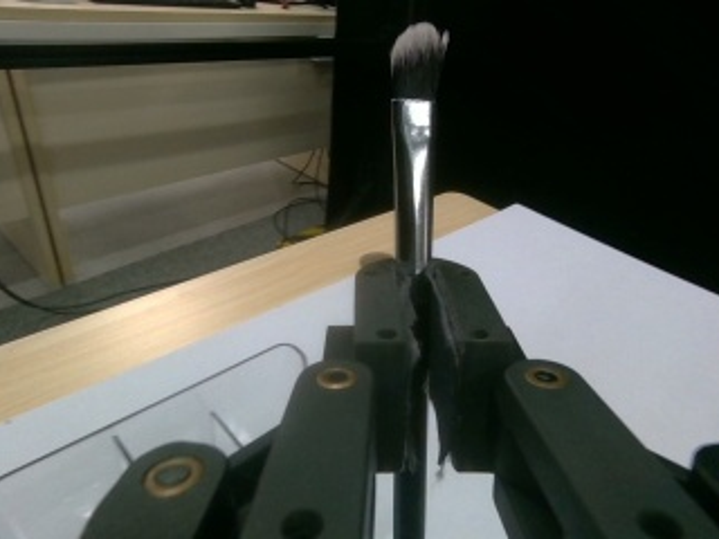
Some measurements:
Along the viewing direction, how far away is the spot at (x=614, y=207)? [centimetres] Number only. 105.4
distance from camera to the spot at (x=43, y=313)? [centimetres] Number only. 136.5
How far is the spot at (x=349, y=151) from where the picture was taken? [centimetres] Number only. 149.6
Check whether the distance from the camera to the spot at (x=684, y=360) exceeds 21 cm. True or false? True
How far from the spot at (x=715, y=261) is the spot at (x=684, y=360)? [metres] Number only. 0.645
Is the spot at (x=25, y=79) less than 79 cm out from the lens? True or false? False
